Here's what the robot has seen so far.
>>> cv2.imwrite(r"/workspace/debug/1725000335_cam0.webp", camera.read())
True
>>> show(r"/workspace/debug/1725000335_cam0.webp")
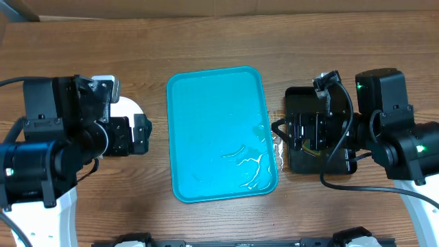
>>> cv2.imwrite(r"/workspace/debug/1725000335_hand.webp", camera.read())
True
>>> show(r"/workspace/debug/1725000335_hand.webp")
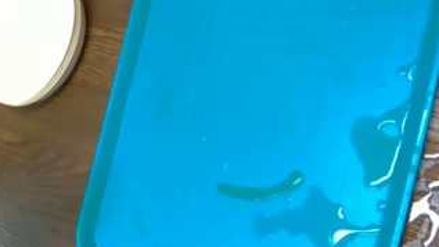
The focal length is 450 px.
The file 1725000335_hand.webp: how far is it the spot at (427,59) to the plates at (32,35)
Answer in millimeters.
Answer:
457mm
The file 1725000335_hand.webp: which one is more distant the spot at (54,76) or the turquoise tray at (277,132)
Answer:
The spot at (54,76)
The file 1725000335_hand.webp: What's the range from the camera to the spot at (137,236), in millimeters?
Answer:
446mm
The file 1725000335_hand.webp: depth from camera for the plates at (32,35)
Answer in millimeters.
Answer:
576mm
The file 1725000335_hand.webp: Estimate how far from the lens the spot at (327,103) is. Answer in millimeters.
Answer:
397mm
